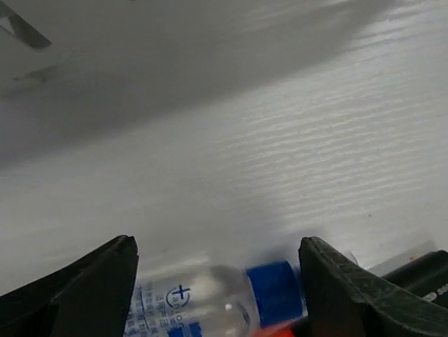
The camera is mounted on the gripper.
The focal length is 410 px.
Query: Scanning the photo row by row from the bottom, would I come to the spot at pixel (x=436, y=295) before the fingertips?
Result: yes
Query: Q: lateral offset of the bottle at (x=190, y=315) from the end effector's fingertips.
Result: left 11 millimeters
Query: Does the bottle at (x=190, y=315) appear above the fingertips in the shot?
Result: no
